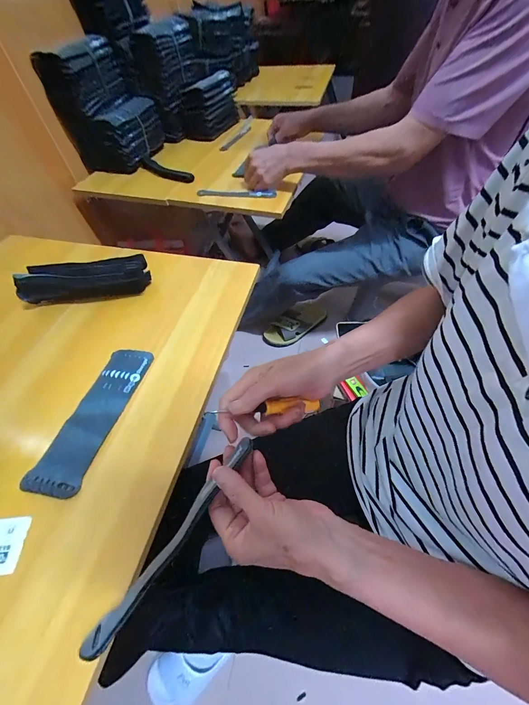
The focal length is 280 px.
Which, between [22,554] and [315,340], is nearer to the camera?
[22,554]

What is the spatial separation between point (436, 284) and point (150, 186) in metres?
0.822

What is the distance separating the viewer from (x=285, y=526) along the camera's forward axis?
218mm

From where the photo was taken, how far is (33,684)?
0.759 feet

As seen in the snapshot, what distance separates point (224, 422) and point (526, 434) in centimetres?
22.7

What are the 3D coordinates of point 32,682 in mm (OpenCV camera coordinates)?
(-193, 275, 232)

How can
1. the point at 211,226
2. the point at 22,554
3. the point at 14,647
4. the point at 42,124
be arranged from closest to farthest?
the point at 14,647 → the point at 22,554 → the point at 42,124 → the point at 211,226

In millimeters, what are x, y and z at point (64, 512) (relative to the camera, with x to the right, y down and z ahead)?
(-218, 174, 304)

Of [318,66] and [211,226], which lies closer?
[211,226]

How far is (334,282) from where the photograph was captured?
0.771m

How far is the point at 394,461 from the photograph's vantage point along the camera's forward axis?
316mm

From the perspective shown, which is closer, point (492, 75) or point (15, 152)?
point (492, 75)

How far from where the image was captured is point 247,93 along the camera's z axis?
1.212 meters

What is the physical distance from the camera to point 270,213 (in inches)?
25.56

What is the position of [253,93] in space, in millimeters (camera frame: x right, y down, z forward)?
(-50, -1209, 1298)

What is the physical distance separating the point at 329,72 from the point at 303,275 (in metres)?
1.687

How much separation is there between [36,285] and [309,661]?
0.682 m

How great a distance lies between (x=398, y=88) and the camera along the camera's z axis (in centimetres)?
72.7

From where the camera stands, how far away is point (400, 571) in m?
0.212

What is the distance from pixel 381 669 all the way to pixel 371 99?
1.168m

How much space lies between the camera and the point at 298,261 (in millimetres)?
794

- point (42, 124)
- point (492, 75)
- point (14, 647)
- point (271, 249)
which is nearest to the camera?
point (14, 647)

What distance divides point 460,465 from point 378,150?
59.3cm
